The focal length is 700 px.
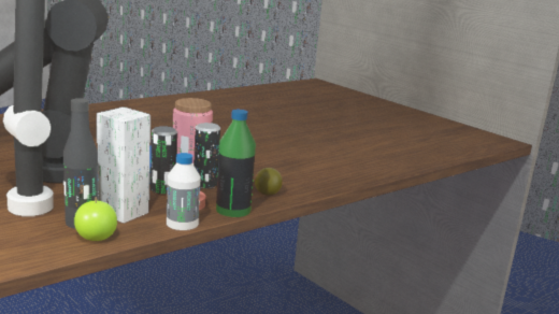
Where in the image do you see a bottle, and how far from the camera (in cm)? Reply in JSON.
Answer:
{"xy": [80, 162], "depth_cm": 119.7}

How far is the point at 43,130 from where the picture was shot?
1235 mm

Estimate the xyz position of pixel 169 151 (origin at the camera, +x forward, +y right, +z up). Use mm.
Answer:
(1391, -222, 12)

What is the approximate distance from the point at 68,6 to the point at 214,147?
398 millimetres

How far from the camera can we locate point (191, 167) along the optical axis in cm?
125.7

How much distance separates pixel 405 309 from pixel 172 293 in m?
0.869

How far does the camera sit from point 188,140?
1544 millimetres

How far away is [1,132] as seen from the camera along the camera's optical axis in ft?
5.622

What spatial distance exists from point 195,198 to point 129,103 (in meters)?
0.888

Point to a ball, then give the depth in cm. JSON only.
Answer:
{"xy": [268, 181], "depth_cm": 143.7}

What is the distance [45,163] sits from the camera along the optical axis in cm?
143.6

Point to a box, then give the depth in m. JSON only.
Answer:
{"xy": [124, 161], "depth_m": 1.239}

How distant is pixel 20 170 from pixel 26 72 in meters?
0.183

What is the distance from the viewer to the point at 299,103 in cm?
223.3

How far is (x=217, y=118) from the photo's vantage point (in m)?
1.992

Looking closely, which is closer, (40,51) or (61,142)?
(40,51)

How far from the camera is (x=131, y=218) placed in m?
1.293

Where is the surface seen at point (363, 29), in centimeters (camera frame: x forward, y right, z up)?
(241.0, 28.6, 43.3)
